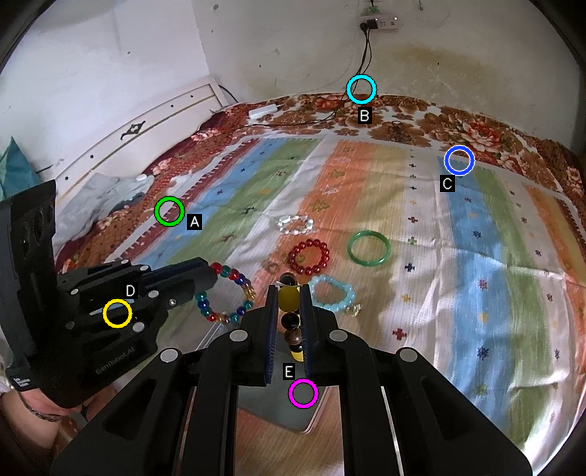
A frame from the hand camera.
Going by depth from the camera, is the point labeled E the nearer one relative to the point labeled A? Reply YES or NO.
YES
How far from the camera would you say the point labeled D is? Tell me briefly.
Around 9.0 cm.
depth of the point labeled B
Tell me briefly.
About 82.5 cm.
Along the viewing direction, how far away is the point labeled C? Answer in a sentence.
It's roughly 52.0 cm from the lens.
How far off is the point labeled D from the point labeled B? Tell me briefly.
About 111.3 cm, straight-line.
